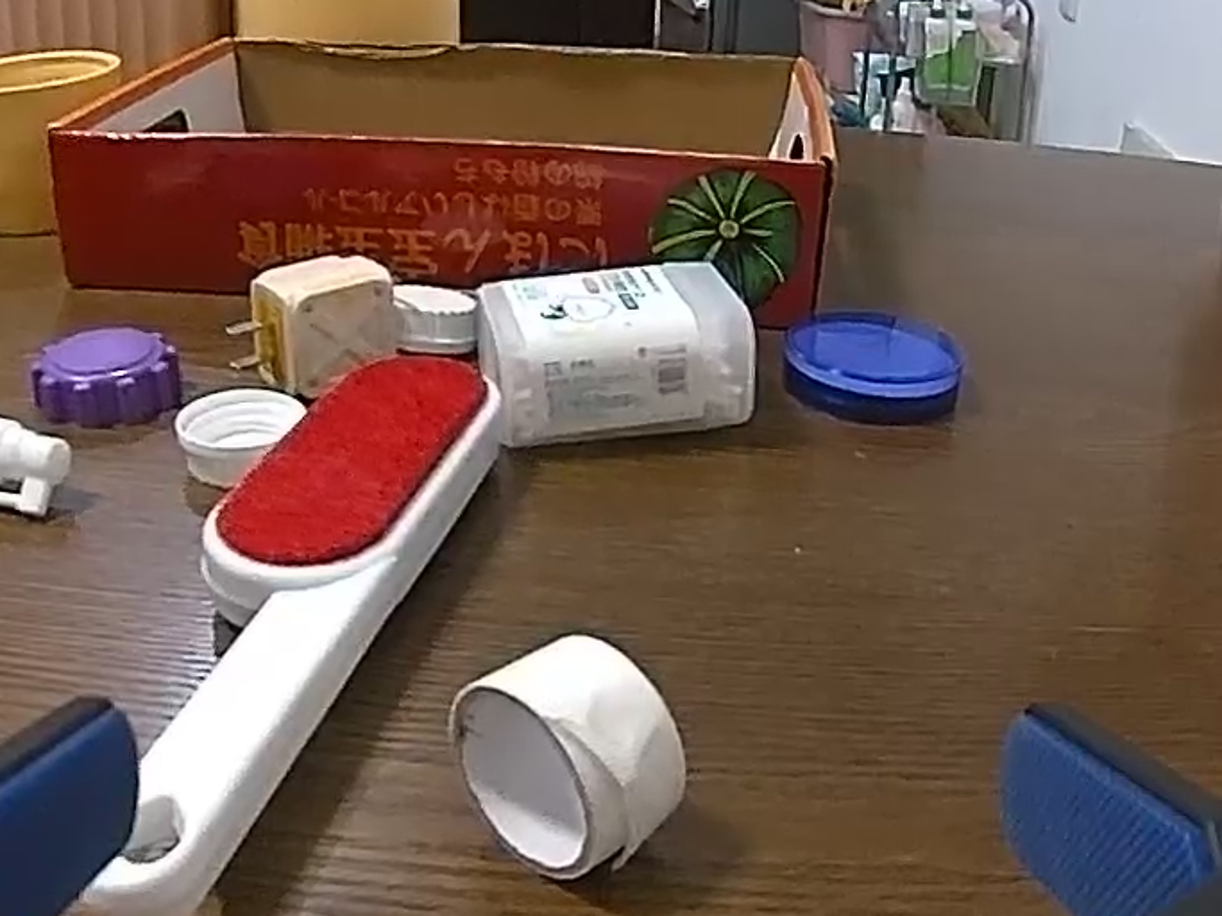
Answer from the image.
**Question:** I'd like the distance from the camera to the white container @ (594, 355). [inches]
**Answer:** 16.3 inches.

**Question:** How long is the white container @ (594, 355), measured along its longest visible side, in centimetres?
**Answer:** 8.8 centimetres.

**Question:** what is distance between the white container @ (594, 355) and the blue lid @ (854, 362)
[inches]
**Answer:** 4.2 inches.

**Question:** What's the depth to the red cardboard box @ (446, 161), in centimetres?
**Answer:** 51.0 centimetres.

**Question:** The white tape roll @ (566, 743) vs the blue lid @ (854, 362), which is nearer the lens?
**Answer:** The white tape roll.

